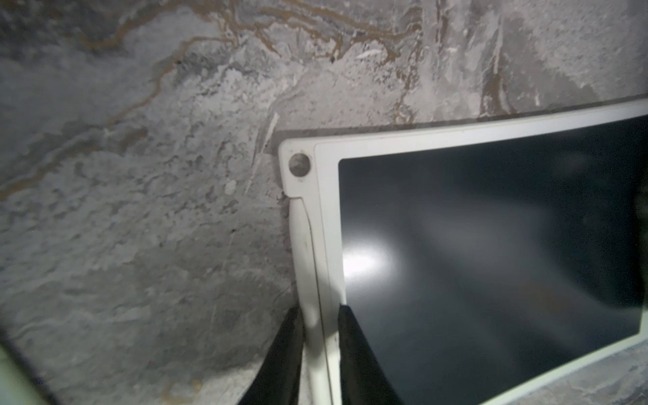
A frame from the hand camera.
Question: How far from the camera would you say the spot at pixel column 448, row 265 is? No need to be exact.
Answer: 10 cm.

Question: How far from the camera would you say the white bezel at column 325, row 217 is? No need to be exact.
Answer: 8 cm.

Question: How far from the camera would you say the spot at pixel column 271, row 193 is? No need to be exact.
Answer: 8 cm.

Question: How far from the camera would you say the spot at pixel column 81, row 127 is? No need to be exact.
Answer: 6 cm.

